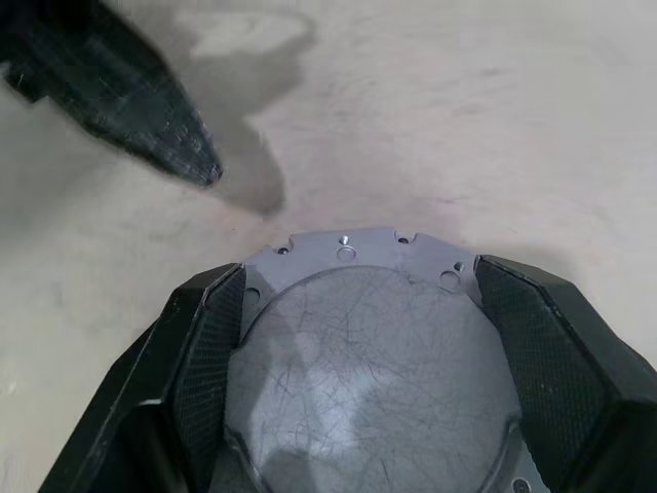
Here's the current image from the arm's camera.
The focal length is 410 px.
**Question:** The surface at x=387, y=253 — depth?
A: 48.2 cm
B: 23.0 cm
C: 11.0 cm
**Answer:** C

**Question:** Checking: how far is the surface at x=492, y=378 from my camera right now?
A: 5.4 cm
B: 22.1 cm
C: 8.6 cm
D: 13.8 cm
**Answer:** C

**Question:** Where along the depth axis is the surface at x=347, y=434, counting from the camera?
A: 8.1 cm
B: 5.7 cm
**Answer:** A

**Question:** More than 20 cm between the camera and the surface at x=70, y=113?
A: No
B: Yes
**Answer:** A

**Question:** Estimate, in the real 3D scene, the distance from the surface at x=503, y=297 to the surface at x=143, y=148.
A: 38.3 cm
B: 5.2 cm
C: 10.1 cm
D: 19.6 cm
**Answer:** C

**Question:** Let me know the depth of the surface at x=503, y=297.
A: 19.1 cm
B: 9.1 cm
**Answer:** B

